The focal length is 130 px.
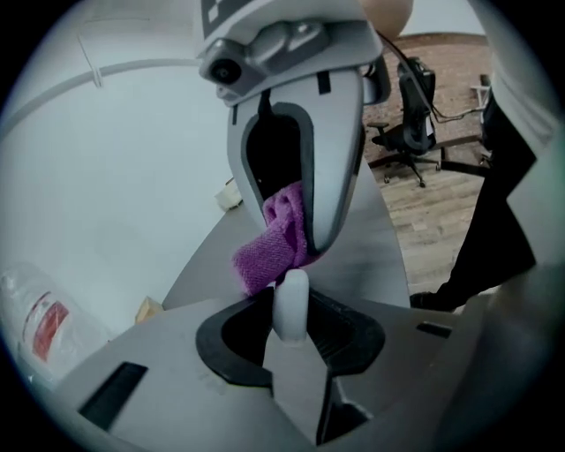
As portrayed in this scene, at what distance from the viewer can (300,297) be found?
6.2 cm

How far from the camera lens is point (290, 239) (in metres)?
0.093

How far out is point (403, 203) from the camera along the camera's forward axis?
36.63 inches

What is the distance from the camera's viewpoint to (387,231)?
6.42 inches

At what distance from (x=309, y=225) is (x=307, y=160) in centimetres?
4.4

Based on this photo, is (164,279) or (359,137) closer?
(359,137)

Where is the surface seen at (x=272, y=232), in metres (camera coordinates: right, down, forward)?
(-0.008, 0.006, 0.091)

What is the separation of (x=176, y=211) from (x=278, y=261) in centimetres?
73.0

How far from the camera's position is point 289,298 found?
6.2cm

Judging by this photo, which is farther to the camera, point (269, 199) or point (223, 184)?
point (223, 184)

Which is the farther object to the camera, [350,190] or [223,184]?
[223,184]

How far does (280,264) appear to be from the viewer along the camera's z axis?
0.298ft

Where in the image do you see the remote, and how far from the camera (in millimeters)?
(291,301), 61 millimeters

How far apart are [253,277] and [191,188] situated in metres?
0.793

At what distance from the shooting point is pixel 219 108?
87.2cm

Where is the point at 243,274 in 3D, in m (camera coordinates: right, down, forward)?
(-0.026, 0.032, 0.079)

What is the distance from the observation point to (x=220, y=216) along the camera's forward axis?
770 millimetres

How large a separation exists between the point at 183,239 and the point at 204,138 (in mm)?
691
